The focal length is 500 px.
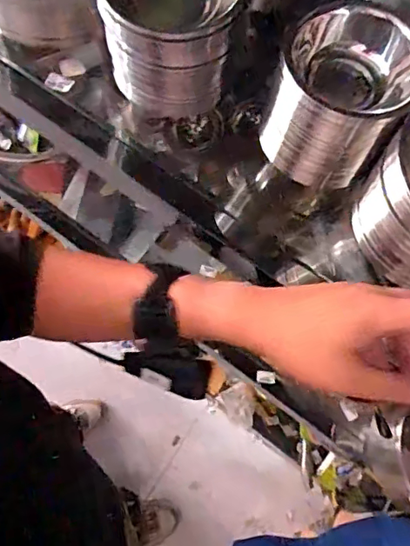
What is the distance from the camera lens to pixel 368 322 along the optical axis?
13.61 inches

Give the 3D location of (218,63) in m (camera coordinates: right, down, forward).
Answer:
(0.010, -0.189, 0.438)

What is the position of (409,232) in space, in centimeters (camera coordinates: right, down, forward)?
(16.8, -3.7, 44.9)

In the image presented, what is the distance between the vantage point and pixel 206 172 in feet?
3.488

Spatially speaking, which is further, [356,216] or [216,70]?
[356,216]

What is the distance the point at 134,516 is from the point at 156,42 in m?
1.200

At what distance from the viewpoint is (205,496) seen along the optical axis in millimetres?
1452

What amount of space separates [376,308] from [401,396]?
6.1 centimetres

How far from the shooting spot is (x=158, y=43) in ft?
1.284

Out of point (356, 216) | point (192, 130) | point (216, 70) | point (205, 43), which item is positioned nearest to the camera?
point (205, 43)

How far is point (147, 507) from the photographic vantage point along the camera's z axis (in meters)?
1.322

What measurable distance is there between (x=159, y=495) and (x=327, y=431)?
72.1 cm

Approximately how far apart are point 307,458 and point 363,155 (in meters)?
1.083

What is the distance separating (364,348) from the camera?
1.132 feet

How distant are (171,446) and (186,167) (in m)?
0.860

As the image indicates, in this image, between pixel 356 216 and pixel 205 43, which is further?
pixel 356 216

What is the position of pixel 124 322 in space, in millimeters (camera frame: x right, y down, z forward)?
(-70, 40, 417)

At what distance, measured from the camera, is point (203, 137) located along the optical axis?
99.0 centimetres

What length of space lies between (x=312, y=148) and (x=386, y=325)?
0.198 m

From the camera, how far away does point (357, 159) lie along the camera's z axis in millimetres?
454

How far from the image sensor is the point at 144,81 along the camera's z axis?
46.2 centimetres

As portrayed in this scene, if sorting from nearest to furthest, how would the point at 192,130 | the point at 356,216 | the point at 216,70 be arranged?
the point at 216,70 < the point at 356,216 < the point at 192,130
